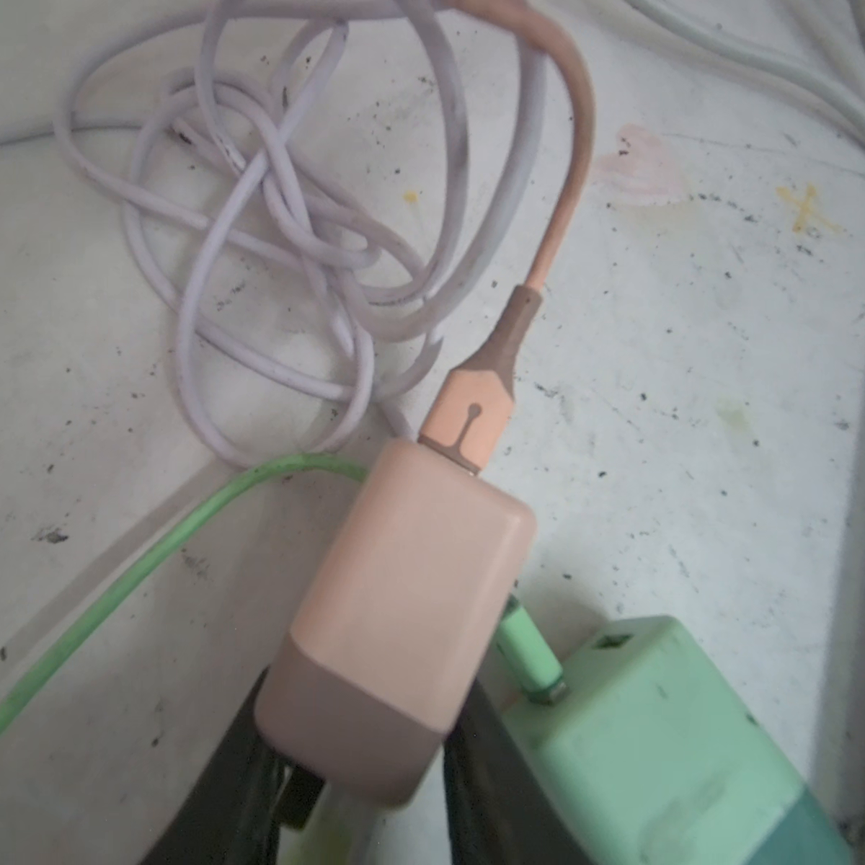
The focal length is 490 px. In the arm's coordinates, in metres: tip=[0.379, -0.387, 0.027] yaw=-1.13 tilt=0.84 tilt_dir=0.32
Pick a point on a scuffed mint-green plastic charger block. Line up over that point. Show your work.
Scuffed mint-green plastic charger block: at (670, 785)
Spot straight below the gripper: (363, 697)
Gap right in the image: about 0.051 m
Gap up in the image: about -0.013 m
Image right, in the arm's axes = (cos(yaw), sin(yaw)) = (cos(-1.13), sin(-1.13)) = (0.427, -0.904)
Image up, in the arm's axes = (-sin(yaw), cos(yaw)) = (0.904, 0.427)
Move = gap right * image right + gap up * image up = 0.051 * (0.427, -0.904) + (-0.013) * (0.904, 0.427) = (0.010, -0.052) m
Goal = tip + move = (0.379, -0.387) + (0.010, -0.052) = (0.389, -0.439) m
Length of the move = sqrt(0.010^2 + (-0.052)^2) = 0.053 m
Lined up before moving (within 0.02 m)? 0.053 >= 0.02, so no
